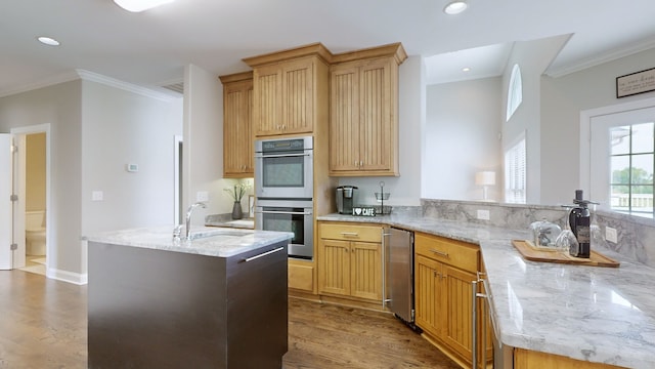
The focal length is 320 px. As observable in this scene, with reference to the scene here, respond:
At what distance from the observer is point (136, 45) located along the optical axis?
3121mm

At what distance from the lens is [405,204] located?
3451mm

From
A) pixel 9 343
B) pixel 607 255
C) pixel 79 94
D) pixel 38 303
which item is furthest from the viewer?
pixel 79 94

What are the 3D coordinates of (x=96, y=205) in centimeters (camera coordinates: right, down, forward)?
(-290, 26, 400)

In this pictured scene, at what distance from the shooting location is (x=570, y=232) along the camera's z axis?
1606 millimetres

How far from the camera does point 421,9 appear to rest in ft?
8.03

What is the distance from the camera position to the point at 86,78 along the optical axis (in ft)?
12.8

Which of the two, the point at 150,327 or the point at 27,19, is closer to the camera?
the point at 150,327

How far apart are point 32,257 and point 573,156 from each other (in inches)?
317

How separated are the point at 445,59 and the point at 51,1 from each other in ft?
16.4

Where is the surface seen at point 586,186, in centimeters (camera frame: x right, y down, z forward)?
(296, 2, 363)

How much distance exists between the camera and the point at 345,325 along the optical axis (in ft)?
8.99

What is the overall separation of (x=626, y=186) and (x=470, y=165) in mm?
3007

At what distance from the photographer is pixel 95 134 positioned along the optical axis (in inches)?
158

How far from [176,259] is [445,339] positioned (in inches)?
72.3

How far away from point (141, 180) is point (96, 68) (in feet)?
5.06

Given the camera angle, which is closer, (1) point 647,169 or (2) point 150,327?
(2) point 150,327

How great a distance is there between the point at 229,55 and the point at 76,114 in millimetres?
2200

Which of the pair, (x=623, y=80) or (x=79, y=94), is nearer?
(x=623, y=80)

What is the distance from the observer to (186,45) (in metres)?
3.11

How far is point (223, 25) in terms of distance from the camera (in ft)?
8.82

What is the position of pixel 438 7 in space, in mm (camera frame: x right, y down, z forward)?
(841, -1338, 2410)

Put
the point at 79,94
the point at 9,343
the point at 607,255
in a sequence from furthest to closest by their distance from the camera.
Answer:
the point at 79,94 → the point at 9,343 → the point at 607,255
